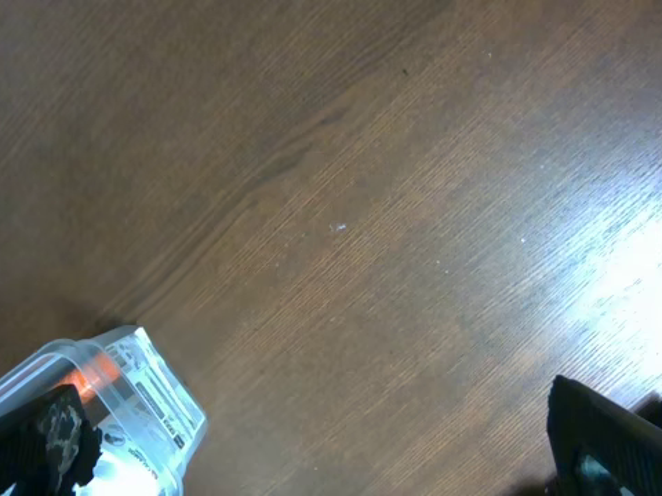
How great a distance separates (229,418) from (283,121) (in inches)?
9.67

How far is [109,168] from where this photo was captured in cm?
35.6

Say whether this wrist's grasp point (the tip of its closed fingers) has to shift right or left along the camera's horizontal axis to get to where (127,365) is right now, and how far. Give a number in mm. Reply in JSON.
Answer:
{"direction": "left", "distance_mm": 139}

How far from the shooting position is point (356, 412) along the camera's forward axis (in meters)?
0.362

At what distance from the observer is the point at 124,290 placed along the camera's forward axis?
0.363 m

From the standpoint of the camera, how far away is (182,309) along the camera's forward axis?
362mm

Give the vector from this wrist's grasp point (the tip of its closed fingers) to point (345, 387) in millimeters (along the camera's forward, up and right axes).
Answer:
(266, -78, 18)

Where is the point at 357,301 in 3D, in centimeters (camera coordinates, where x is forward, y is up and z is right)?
(35.4, -4.1, 2.0)

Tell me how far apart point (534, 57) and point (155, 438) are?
371mm

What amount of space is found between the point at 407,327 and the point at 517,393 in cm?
9.8

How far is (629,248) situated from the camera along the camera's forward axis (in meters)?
0.340

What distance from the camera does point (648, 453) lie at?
6.6 cm

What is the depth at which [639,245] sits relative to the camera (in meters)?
0.339

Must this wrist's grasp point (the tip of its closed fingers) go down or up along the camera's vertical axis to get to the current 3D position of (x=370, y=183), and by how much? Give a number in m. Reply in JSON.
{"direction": "up", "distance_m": 0.084}

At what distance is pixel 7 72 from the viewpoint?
0.353 metres

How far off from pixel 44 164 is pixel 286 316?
0.789 ft

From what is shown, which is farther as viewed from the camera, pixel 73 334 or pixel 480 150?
pixel 73 334

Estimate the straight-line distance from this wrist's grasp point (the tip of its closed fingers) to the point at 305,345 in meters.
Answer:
0.268

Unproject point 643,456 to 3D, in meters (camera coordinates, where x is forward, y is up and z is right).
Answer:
(0.067, -0.030, 0.044)

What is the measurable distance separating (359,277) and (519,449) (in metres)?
0.183

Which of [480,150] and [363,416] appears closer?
[480,150]

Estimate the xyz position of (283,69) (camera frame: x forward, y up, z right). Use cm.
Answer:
(34.2, 13.8, -3.7)

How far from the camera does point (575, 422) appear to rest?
0.267 ft

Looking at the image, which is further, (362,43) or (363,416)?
(363,416)

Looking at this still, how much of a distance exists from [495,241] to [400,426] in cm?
16.3
